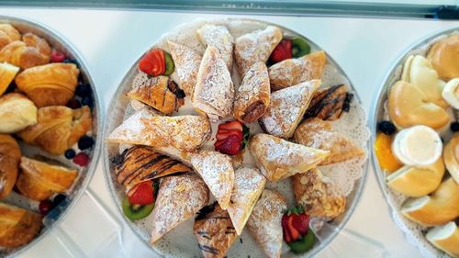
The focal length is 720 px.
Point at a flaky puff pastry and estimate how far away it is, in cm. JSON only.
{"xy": [283, 156], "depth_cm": 110.6}
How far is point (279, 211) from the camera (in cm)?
111.3
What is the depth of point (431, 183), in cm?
113.8
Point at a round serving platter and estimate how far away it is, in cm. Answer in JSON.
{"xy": [246, 242], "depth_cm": 114.0}
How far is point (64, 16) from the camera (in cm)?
118.2
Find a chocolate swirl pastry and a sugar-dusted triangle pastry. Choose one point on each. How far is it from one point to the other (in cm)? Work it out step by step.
Chocolate swirl pastry: at (144, 165), depth ≈ 110.1 cm
Sugar-dusted triangle pastry: at (162, 130), depth ≈ 109.6 cm
Difference in the image plane ≈ 6.0 cm
Depth difference = 110.1 − 109.6 = 0.5 cm
Total distance = √(difference in the image plane² + depth difference²) = √(6.0² + 0.5²) = 6.0 cm
